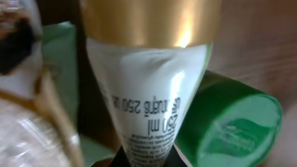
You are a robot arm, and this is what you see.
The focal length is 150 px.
Tell me the distance from the viewpoint to the printed tube @ x=148, y=100.
1) 6.1 cm 2) 4.1 cm
1)
Say the depth of the gold cap @ x=149, y=21.
1) 8.7 cm 2) 3.1 cm 3) 5.1 cm
1)
Estimate depth: the spot at pixel x=51, y=81.
1) 6.1 cm 2) 9.0 cm 3) 4.1 cm
2)
